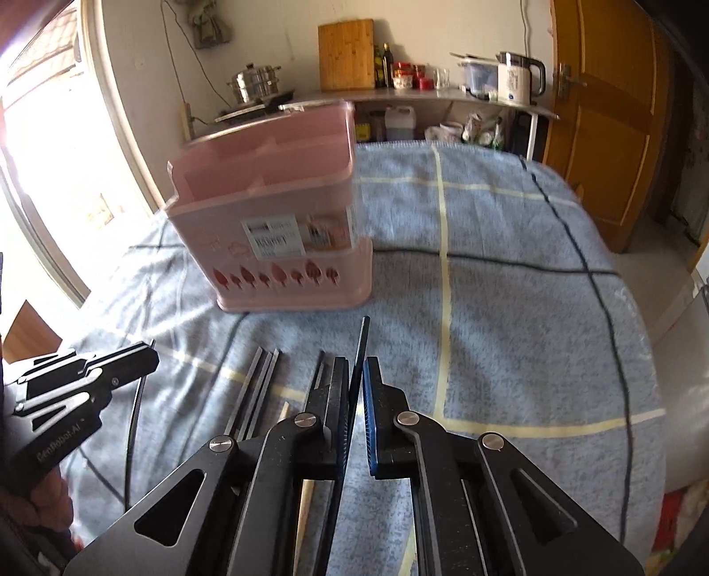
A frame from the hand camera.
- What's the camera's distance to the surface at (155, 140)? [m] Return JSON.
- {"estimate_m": 0.953}
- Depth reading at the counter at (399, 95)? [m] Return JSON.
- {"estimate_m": 0.886}
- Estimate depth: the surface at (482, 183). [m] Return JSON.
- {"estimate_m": 0.329}
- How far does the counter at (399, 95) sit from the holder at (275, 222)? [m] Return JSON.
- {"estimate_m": 1.090}
